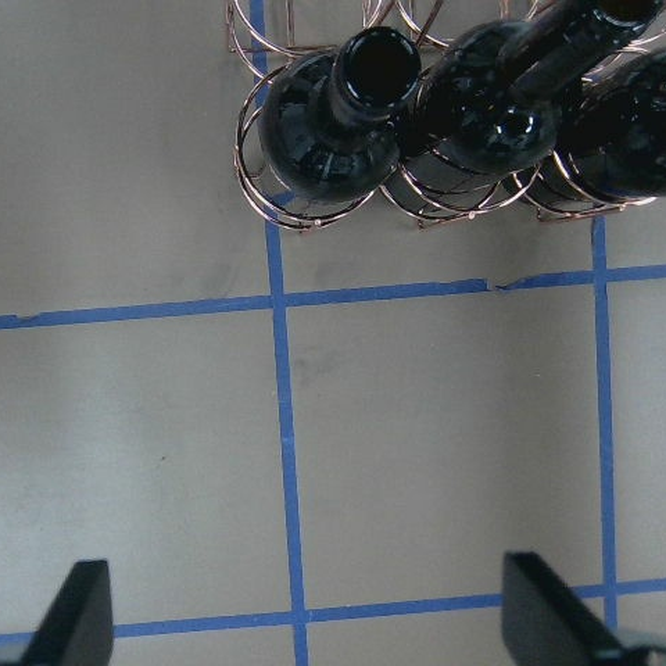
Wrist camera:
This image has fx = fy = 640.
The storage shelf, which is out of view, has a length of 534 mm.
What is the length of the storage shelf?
The storage shelf is 534 mm long.
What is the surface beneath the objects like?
It is a plain, greyish surface marked with a grid of blue lines.
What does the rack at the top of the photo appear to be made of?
The rack appears to be made of shiny, copper-coloured metal wire.
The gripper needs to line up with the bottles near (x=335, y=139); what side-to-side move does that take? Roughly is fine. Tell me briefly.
Approximately 0.02 m right.
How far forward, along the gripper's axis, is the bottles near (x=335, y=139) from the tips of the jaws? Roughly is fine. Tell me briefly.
Looks like 0.13 m.
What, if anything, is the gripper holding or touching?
Nothing
